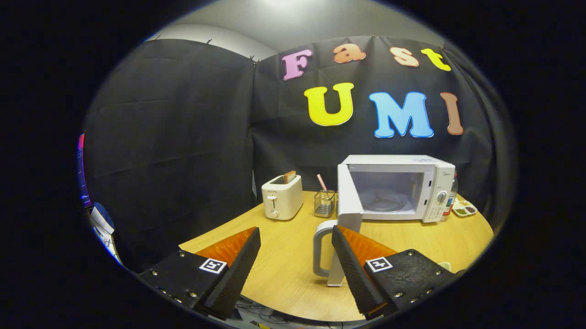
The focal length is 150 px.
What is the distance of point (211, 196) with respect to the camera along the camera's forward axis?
79.1cm

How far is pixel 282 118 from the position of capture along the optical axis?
0.953 m

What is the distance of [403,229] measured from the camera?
37.3cm

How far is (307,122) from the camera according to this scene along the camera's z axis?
88.6cm

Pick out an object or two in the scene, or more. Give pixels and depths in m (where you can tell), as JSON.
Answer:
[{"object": "cream toaster", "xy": [281, 198], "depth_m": 0.541}, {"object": "round wooden bench", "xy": [284, 255], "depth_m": 0.358}, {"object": "white microwave door", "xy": [348, 214]}, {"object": "bottle", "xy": [452, 191]}, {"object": "wire holder", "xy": [323, 204]}]

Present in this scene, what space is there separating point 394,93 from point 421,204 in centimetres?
67.6

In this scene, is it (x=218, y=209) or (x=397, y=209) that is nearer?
(x=397, y=209)

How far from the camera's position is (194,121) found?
0.661 metres

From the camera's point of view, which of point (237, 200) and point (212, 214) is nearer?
point (212, 214)

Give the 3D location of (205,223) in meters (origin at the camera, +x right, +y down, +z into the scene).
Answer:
(-0.560, 0.371, 0.741)

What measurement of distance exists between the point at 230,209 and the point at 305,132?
0.762m

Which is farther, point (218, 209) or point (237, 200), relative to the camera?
point (237, 200)

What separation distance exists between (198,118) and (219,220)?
74.0 centimetres

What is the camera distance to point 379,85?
2.061 feet

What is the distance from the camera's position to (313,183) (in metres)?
0.943

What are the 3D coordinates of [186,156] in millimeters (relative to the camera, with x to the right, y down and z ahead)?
(-598, -83, 648)

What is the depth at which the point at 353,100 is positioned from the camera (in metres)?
0.733

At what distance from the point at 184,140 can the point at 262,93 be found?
681mm
